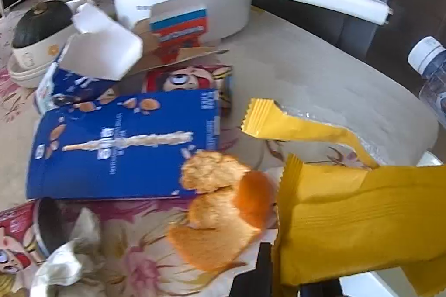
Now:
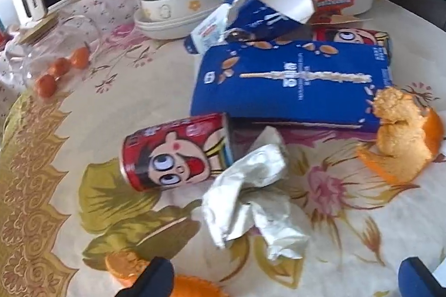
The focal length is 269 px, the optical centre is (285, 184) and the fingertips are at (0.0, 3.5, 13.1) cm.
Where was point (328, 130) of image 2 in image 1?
[149, 201]
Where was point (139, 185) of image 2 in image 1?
out of view
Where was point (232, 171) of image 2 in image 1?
[42, 270]
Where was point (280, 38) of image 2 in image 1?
[104, 96]
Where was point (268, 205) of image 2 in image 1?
out of view
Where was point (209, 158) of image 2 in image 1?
[30, 253]
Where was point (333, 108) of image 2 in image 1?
[145, 181]
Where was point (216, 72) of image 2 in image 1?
[45, 145]
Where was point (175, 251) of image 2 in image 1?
out of view
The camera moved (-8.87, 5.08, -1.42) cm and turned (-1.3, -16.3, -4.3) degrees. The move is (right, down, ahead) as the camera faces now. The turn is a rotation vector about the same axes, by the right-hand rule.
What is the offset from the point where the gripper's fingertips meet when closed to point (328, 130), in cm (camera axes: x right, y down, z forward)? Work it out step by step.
Match in image 1: (149, 201)
Lens distortion: too large to triangulate
Estimated depth ≈ 23.7 cm
Right of the camera ≈ 3.9 cm
Down from the camera ≈ -4.9 cm
Offset = (right, down, depth) - fingertips = (3.9, -4.9, 23.7) - (0.0, 3.5, 13.1) = (3.9, -8.4, 10.6) cm
Would the fingertips close on that exact spot? no
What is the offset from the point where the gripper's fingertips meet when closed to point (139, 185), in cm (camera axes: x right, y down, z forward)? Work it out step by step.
Match in image 1: out of view, so can't triangulate
Estimated depth ≈ 18.2 cm
Right of the camera ≈ -11.0 cm
Down from the camera ≈ 0.0 cm
Offset = (right, down, depth) - fingertips = (-11.0, 0.0, 18.2) - (0.0, 3.5, 13.1) = (-11.0, -3.5, 5.1) cm
Would the fingertips close on that exact spot? no
